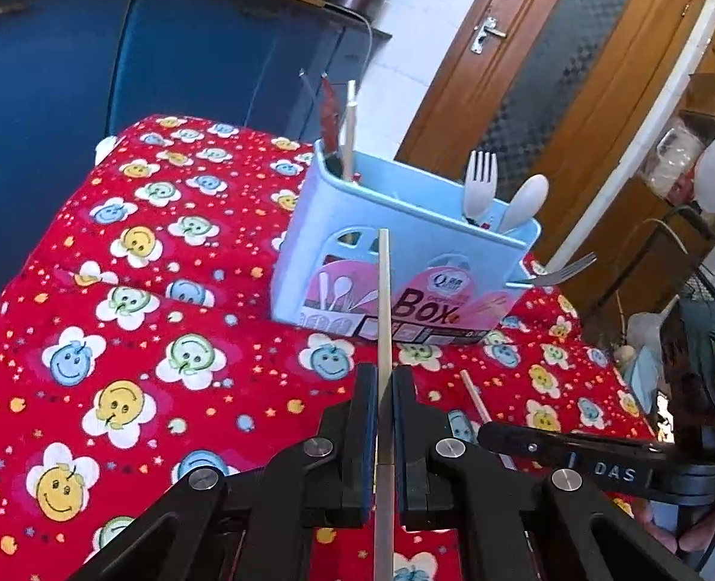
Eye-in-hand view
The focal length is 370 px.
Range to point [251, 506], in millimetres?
Close to 65 millimetres.
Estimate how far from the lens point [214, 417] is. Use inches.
The depth is 7.0 inches.
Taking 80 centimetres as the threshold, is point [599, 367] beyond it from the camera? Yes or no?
No
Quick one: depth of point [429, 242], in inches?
It's 8.5 inches away.
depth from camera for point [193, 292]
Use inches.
It's about 9.8 inches away.
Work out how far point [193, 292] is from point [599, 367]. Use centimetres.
Straight line: 41.3 centimetres.
